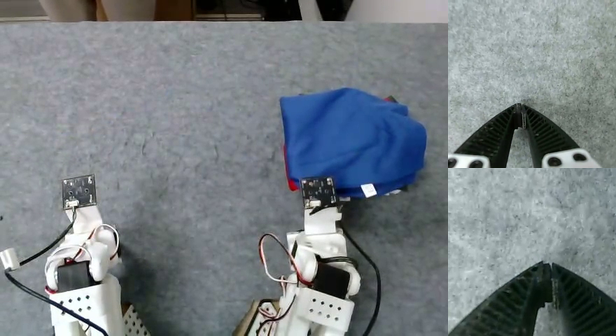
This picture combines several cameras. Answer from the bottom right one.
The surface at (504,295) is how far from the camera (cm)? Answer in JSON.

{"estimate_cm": 11.2}

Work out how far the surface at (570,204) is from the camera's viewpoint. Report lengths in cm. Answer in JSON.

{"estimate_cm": 13.7}

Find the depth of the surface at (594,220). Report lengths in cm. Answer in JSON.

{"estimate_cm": 13.7}

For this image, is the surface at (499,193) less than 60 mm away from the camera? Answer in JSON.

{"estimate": false}

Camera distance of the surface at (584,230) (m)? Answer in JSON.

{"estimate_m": 0.137}

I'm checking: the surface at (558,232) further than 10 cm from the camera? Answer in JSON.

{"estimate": true}

